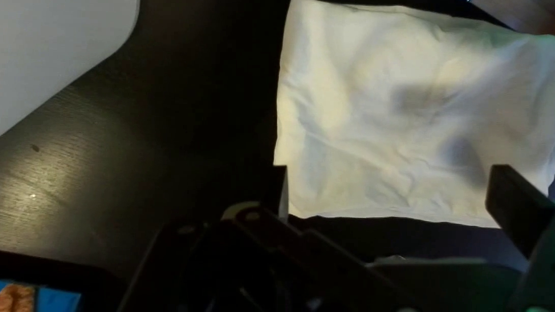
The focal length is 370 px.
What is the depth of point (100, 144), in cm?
42.4
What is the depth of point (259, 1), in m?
0.386
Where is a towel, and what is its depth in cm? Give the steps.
Location: (424, 114)
Opposite edges: (424, 220), (446, 15)
Apparent size = √((446 - 424)² + (220 - 15)²) = 206 px
Real size ≈ 25.5 cm
Distance = focal length · real size / apparent size = 370 · 25.5 / 206 = 45.8 cm
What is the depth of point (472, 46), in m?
0.406
